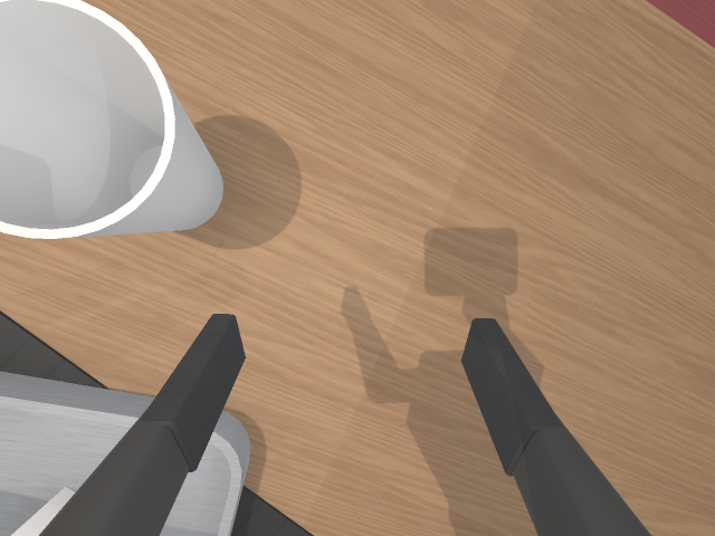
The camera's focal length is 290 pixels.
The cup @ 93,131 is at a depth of 0.135 m.
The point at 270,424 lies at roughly 0.183 m from the camera.
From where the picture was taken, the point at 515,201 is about 0.201 m away.
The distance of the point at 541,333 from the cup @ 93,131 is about 0.287 m.
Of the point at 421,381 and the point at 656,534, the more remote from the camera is the point at 656,534.
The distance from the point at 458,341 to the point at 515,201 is 0.105 m.
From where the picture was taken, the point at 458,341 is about 0.198 m away.
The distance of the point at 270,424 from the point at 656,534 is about 0.309 m.
